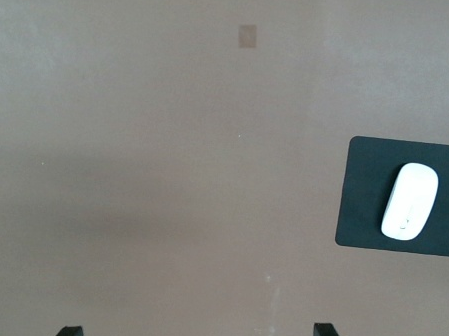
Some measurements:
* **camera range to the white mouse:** 533mm
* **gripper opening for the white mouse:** 60mm
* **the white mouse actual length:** 109mm
